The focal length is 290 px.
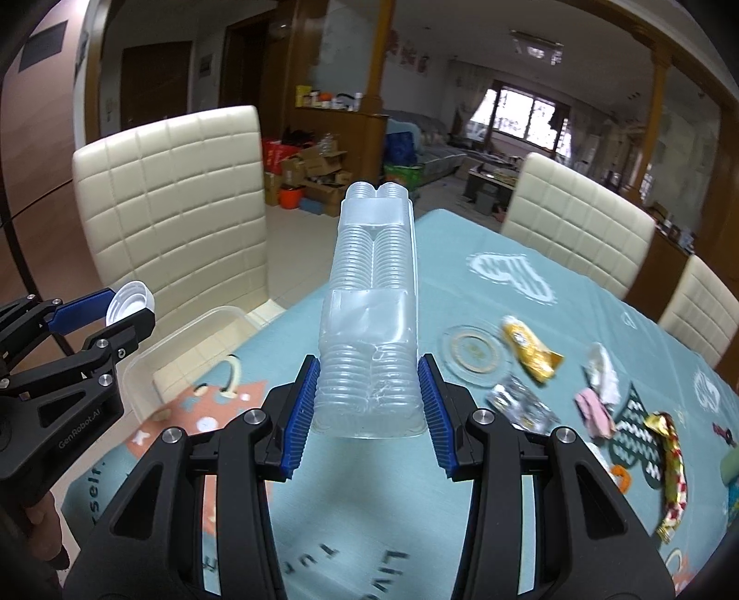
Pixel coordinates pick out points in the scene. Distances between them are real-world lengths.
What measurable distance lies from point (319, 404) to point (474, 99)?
241.23 inches

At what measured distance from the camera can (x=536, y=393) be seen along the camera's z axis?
0.824 ft

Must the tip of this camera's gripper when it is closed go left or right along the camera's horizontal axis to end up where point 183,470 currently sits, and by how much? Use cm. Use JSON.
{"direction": "left", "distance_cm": 4.9}

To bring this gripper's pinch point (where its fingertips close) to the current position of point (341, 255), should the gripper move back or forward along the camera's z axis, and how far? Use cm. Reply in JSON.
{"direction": "forward", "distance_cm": 1.9}

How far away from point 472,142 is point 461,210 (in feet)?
10.203

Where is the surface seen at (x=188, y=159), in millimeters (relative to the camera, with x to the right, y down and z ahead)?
(-328, -248, 399)

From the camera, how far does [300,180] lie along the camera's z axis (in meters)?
2.155

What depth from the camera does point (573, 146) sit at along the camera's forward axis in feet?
12.148

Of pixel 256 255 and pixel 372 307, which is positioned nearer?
pixel 372 307

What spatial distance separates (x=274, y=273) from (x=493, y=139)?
523.0 cm

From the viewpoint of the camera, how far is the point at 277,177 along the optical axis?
2.170 meters

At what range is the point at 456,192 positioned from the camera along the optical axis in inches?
129.76

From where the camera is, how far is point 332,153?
2.003 meters

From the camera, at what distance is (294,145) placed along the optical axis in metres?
2.067

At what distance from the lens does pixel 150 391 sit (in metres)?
0.383

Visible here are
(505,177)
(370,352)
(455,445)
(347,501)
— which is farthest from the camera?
(505,177)

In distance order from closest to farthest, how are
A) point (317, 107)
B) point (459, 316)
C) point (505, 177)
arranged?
point (459, 316), point (317, 107), point (505, 177)

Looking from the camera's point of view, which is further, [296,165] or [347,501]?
[296,165]

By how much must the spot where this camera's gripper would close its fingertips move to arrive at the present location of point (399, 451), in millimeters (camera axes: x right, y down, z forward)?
(23, 84, 67)

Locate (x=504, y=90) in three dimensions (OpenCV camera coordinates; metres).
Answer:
(2.603, -3.962, 3.942)

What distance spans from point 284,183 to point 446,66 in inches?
175.45

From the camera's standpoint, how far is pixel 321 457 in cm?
18.4

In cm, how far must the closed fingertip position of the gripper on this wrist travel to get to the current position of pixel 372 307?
3.2

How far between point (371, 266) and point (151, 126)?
50.9 centimetres

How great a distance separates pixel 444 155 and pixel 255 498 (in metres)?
4.151

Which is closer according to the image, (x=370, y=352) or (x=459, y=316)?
(x=370, y=352)

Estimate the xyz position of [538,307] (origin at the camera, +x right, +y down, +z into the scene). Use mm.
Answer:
(252, 16, 370)
